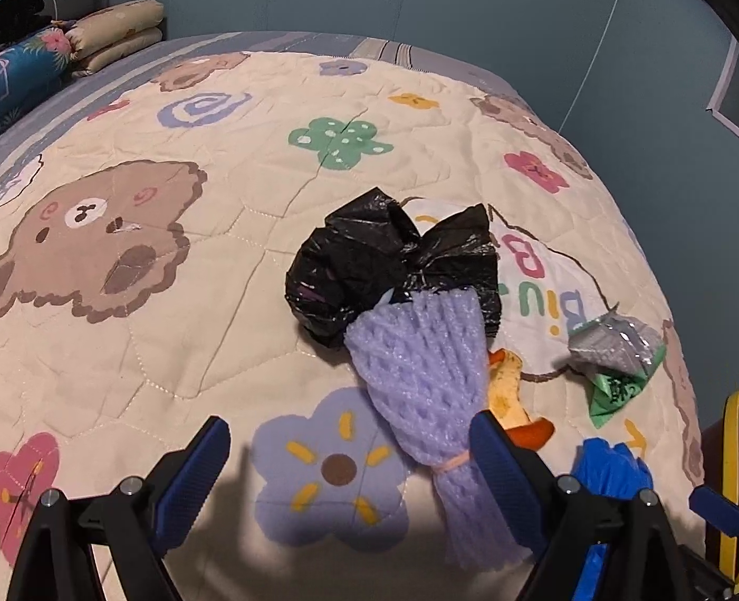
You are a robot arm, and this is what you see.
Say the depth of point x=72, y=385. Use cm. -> approx. 11.6 centimeters
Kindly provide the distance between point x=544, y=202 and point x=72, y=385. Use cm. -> approx. 40.9 centimeters
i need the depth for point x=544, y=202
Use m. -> approx. 0.287 meters
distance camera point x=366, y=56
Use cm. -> approx. 77.1 centimeters
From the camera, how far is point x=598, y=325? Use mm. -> approx. 161 millimeters
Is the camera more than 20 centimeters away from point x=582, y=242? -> yes
